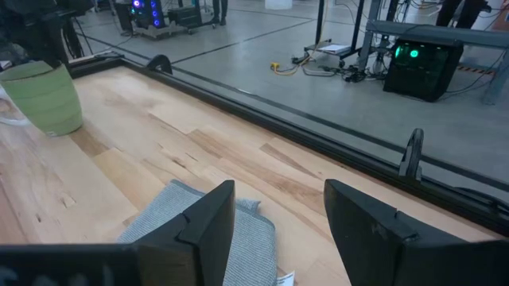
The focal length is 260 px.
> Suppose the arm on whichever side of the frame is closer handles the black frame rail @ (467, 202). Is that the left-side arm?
no
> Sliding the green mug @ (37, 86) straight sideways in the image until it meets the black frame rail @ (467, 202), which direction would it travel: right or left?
right
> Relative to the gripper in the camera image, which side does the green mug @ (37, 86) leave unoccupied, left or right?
right
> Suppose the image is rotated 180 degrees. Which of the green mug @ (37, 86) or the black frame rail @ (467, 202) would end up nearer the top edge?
the black frame rail
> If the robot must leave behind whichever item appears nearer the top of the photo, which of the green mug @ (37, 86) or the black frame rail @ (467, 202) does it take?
the black frame rail
